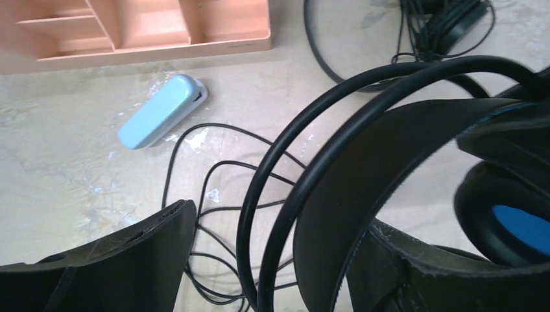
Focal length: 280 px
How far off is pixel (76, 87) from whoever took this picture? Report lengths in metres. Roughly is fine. Depth: 0.33 metres.
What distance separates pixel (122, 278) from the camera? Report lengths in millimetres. About 77 millimetres.
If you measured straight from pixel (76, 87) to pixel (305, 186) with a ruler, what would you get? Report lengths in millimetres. Best guess: 359 millimetres.
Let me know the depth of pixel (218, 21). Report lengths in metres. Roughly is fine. Pixel (218, 21) sits about 0.32 metres away.
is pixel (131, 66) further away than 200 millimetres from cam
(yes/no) Yes
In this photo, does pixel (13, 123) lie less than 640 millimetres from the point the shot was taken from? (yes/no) Yes
